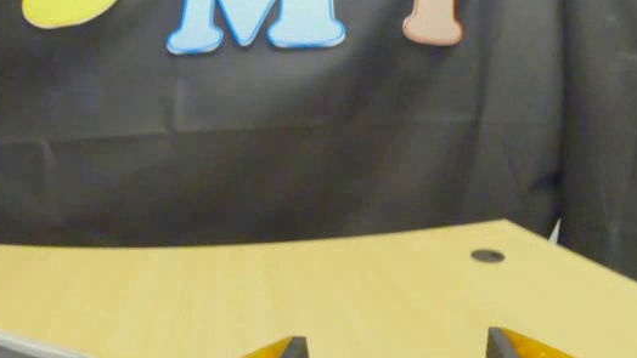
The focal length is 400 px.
Prompt: the depth at the spot at 187,55?
Response: 75.1 cm

Prompt: Between the spot at 412,131 and the spot at 187,55, how far is it?
Response: 52.2 cm

Prompt: Say the depth of the spot at 371,24.
Response: 77.8 cm

Prompt: does the spot at 389,46 sit further than 200 cm away from the lens
Response: No

Prompt: Is it more than 200 cm from the camera to the spot at 343,24?
Response: No

Prompt: Please report the distance between the lens and the spot at 119,28.
Response: 72.2 cm

Prompt: What is the depth value of the spot at 620,12?
Response: 59.2 cm

Prompt: Please report the distance between the lens and the spot at 412,131.
Response: 82.5 cm

